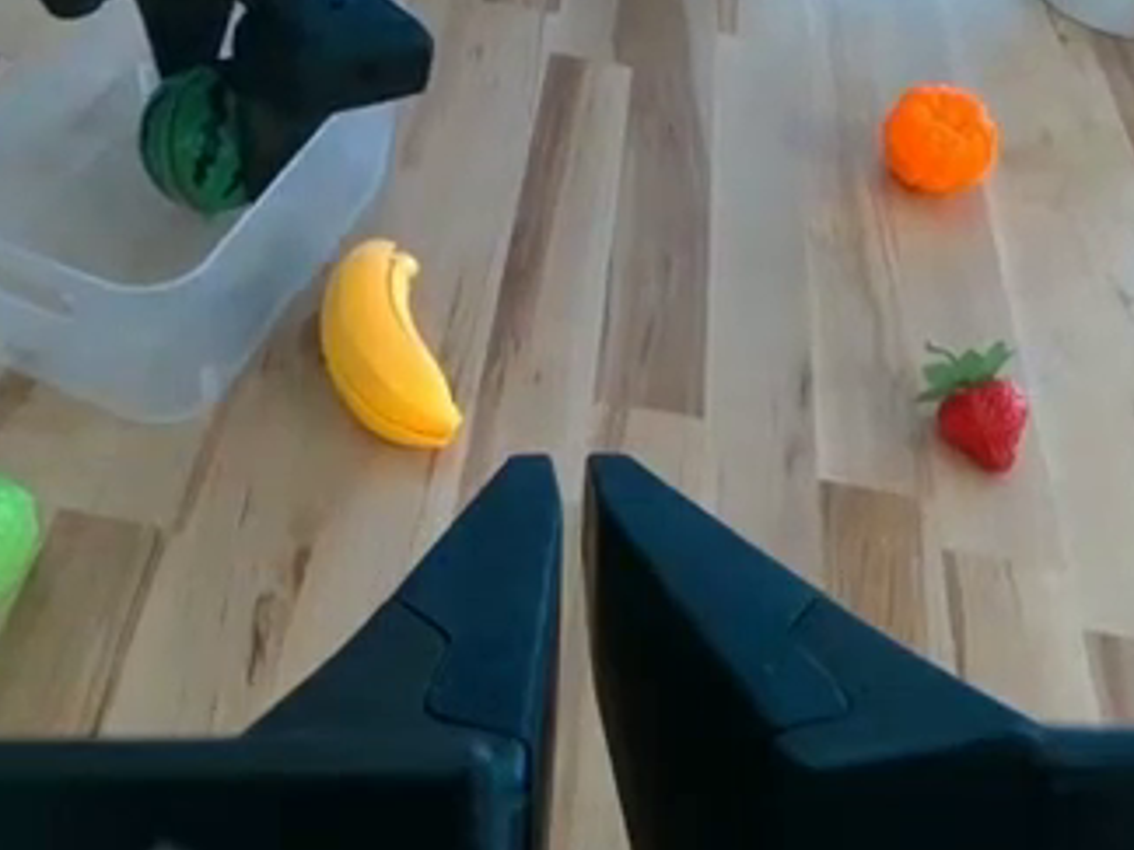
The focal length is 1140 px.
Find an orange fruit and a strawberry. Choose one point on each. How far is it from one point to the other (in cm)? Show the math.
Orange fruit: at (936, 131), depth: about 53.3 cm
Strawberry: at (978, 397), depth: about 43.4 cm
Difference across the image: about 12.0 cm
Depth difference = 53.3 - 43.4 = 9.9 cm
Distance = sqrt(difference across the image^2 + depth difference^2) = sqrt(12.0^2 + 9.9^2) = 15.6 cm
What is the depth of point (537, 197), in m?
0.522
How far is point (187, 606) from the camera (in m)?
0.368
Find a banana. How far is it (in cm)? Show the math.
Position in the image: (386, 372)
Opposite edges: (326, 366), (417, 339)
Apparent size = sqrt((417 - 326)^2 + (366 - 339)^2) = 95 px
Actual size: about 3.5 cm
Distance from the camera = focal length * actual size / apparent size = 1140 * 3.5 / 95 = 42.0 cm
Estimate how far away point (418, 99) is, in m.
0.563
